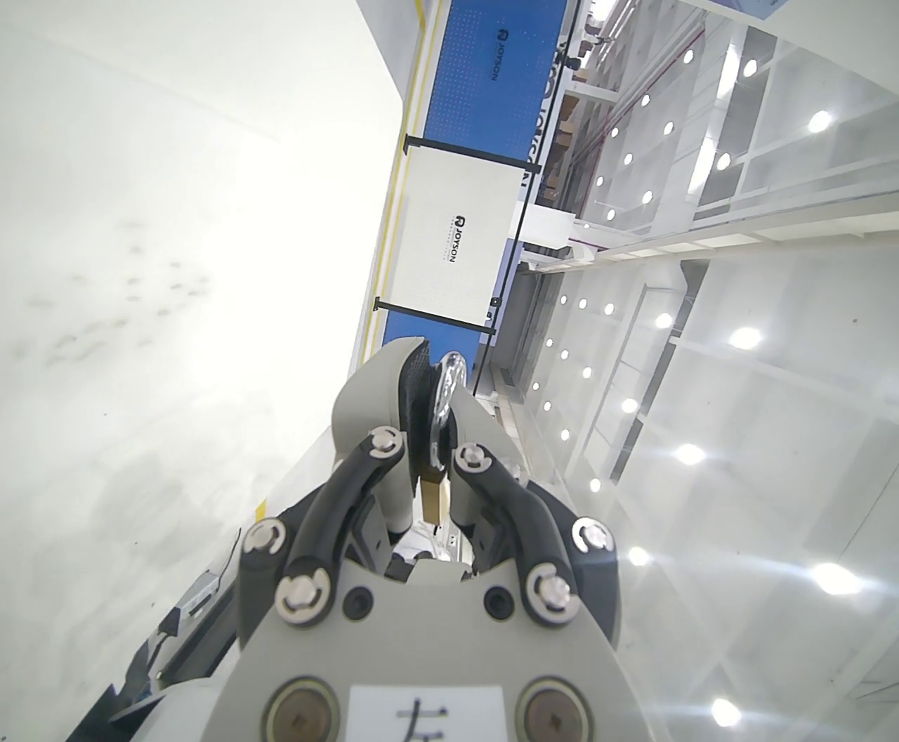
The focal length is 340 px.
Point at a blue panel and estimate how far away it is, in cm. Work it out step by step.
Pixel: (493, 83)
Edge pixels: (439, 56), (548, 82)
Span in the image = √((548 - 439)² + (82 - 56)²) = 112 px
Physical span ≈ 97.2 cm
Depth = focal length · physical span / span in the image = 340 · 97.2 / 112 = 295.1 cm
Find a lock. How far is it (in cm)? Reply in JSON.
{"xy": [449, 398], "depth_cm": 11.3}
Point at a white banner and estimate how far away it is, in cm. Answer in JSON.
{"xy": [452, 251], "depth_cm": 328.3}
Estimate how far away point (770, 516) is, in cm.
277.5
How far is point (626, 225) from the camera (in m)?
4.92
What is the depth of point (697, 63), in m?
3.63
